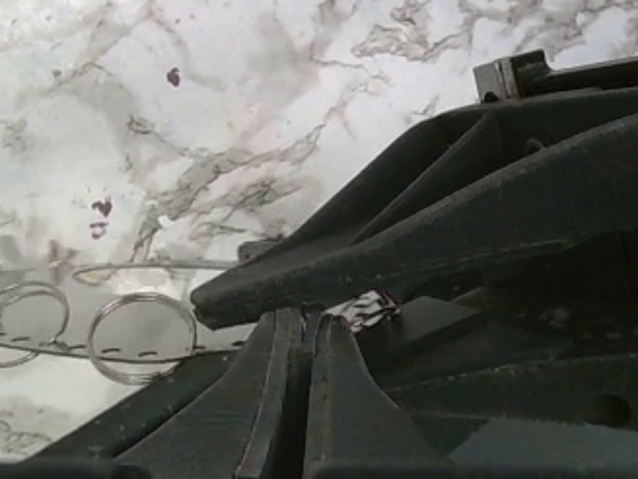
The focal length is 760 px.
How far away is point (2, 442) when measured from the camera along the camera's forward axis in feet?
1.191

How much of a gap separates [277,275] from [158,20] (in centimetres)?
28.2

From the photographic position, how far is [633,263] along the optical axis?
0.492ft

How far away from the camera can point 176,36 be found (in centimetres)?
40.6

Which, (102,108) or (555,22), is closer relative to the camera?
(102,108)

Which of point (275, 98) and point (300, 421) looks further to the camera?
point (275, 98)

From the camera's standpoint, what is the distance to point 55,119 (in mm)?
373

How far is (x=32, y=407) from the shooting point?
370 mm

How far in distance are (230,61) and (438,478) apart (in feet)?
1.344

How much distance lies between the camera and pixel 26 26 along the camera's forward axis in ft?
1.195

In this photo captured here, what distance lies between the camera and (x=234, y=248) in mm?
429

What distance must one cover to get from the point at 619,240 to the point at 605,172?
28mm

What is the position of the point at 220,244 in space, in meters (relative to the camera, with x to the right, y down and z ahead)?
(-0.054, 0.003, 0.424)

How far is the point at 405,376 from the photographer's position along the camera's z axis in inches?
6.13

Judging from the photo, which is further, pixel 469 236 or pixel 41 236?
pixel 41 236

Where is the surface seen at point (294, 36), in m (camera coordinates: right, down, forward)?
(-0.014, -0.119, 0.447)

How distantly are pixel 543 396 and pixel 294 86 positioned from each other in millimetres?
329

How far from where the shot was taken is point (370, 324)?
17.0 centimetres

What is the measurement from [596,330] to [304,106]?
1.077ft

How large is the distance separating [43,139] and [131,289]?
8.6cm

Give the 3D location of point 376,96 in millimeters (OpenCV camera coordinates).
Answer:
(36, -90, 481)

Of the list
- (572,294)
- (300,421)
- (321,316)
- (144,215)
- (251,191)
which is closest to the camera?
(300,421)

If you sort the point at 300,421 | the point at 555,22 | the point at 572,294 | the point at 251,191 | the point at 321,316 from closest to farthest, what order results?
the point at 300,421, the point at 321,316, the point at 572,294, the point at 251,191, the point at 555,22
